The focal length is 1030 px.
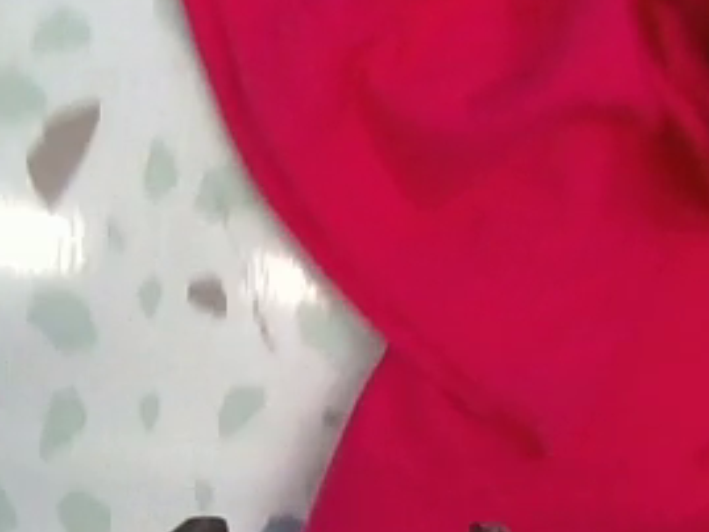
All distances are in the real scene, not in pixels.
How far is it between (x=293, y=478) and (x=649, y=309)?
0.343 ft

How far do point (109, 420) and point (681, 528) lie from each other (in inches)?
6.01

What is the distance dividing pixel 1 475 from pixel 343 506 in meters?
0.09

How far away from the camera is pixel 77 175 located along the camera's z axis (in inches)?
10.27

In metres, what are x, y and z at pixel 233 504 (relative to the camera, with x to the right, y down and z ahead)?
(-0.031, 0.061, 0.260)

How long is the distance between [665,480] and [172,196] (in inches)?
5.94

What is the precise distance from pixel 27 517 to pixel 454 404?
109 millimetres

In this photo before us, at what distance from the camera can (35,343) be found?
25.6 cm

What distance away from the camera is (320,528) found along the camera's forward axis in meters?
0.25

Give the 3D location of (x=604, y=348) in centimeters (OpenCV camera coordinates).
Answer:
(6.4, 2.1, 26.1)

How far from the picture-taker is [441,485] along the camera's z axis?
25.0 cm

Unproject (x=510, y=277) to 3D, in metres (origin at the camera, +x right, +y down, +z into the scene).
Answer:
(0.039, 0.003, 0.255)

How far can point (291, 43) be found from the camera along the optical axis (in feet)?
0.85

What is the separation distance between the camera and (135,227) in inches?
10.32

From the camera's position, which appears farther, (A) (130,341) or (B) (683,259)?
(B) (683,259)

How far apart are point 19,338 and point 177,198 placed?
0.05 metres

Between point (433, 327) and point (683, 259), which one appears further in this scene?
point (683, 259)

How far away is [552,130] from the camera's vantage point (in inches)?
10.00

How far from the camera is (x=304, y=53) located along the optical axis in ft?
0.85

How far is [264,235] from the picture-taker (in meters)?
0.27

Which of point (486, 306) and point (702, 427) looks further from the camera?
point (702, 427)
